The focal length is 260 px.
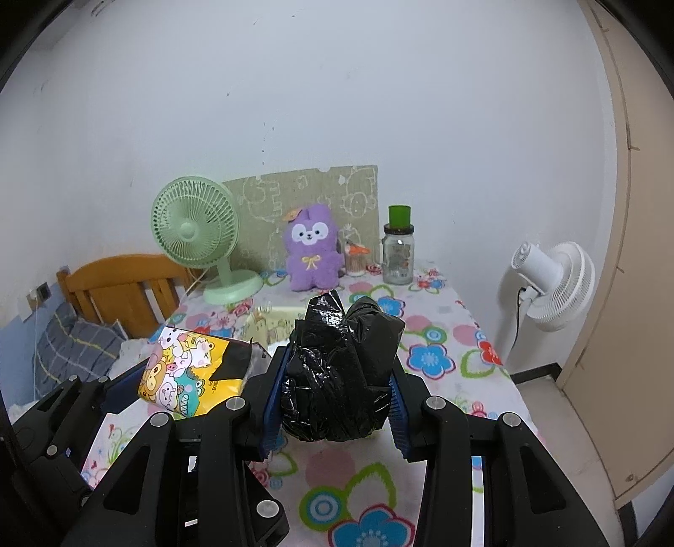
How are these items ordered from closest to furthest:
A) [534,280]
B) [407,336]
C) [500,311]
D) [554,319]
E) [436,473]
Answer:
1. [436,473]
2. [407,336]
3. [554,319]
4. [534,280]
5. [500,311]

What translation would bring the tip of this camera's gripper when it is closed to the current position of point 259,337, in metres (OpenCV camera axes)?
(-0.114, 0.037, 0.243)

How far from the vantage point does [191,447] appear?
0.198 feet

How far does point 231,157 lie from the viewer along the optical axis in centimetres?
59.8

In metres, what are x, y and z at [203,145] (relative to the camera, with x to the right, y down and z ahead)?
(-0.367, -0.397, 0.575)

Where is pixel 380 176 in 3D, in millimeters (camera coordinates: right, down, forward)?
(118, -292, 625)

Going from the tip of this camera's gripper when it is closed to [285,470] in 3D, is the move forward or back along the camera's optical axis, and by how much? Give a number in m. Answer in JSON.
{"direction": "forward", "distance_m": 0.112}

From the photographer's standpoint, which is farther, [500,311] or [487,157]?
[500,311]

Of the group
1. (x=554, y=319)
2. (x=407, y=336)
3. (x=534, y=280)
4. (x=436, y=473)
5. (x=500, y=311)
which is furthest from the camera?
(x=500, y=311)

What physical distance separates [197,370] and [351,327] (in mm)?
81

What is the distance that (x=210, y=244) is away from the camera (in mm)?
493

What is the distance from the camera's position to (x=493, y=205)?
25.11 inches

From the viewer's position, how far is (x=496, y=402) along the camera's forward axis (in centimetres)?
28.5

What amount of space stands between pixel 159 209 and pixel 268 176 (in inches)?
11.77

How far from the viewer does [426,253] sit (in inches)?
28.29

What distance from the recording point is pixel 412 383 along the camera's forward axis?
0.288 ft

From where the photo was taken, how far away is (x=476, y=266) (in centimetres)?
73.1

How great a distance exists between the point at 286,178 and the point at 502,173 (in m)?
0.623

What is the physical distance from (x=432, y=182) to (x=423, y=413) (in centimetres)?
68.2

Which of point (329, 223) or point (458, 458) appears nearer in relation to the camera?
point (458, 458)

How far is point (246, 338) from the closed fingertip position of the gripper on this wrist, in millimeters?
246

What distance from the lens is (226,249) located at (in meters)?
0.526

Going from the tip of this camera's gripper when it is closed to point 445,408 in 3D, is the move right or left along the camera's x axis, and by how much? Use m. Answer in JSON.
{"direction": "right", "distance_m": 0.034}

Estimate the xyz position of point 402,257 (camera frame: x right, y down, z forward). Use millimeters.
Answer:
(152, -70, 575)

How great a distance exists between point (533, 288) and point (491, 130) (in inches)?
18.55

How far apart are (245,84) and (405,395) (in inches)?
29.75

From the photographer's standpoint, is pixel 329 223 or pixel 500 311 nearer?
pixel 329 223
